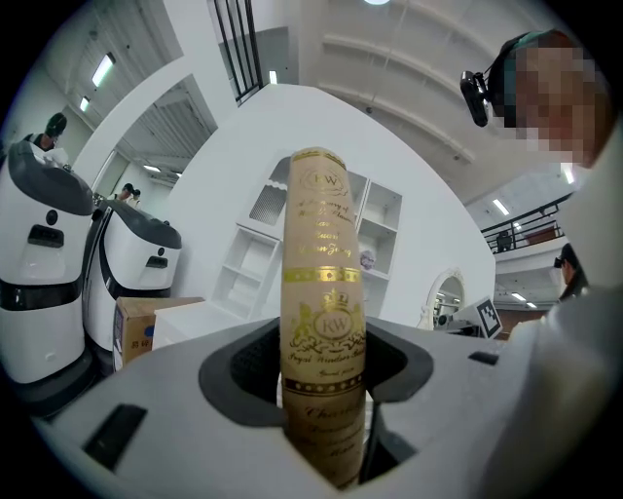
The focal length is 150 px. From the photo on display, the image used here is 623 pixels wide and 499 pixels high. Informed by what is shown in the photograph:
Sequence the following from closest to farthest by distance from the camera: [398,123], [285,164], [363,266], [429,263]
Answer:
[363,266] < [285,164] < [429,263] < [398,123]

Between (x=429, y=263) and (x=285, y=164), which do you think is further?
(x=429, y=263)

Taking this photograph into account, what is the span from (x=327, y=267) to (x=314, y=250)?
1.2 cm

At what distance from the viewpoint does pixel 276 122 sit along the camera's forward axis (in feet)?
4.377

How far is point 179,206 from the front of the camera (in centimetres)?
108.6

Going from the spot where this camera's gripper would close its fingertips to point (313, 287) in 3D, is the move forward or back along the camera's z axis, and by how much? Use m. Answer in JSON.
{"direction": "back", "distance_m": 0.031}

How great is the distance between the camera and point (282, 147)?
1.257 m

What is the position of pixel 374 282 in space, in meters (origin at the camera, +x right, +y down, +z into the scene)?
(0.419, 0.232, 0.953)

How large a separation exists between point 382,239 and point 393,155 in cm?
105.8

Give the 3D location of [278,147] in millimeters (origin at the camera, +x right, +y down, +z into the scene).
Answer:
(-336, -985, 1253)

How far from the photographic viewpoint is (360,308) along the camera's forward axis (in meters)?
0.085

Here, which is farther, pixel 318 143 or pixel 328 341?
pixel 318 143

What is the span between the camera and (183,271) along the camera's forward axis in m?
0.973

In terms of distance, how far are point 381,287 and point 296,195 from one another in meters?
0.922

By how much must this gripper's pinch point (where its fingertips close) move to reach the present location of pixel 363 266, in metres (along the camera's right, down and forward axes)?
(0.283, 0.052, 0.711)

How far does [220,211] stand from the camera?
1.094 metres

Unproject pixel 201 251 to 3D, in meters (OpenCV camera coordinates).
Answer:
(-0.906, 0.029, 1.018)

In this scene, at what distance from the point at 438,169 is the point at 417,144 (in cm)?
89.3

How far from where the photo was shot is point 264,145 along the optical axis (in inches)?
49.32

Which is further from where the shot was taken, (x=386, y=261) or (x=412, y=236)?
(x=412, y=236)

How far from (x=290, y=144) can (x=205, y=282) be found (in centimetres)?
145.2

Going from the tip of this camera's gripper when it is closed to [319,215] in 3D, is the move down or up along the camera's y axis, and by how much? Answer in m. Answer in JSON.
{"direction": "up", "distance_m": 0.075}

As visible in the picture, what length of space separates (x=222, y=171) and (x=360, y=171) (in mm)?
1312

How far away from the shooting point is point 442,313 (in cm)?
103.9

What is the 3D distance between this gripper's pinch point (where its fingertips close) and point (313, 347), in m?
0.041

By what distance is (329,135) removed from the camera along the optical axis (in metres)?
1.325

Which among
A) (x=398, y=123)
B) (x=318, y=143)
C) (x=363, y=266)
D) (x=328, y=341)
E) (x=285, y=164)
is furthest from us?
(x=398, y=123)
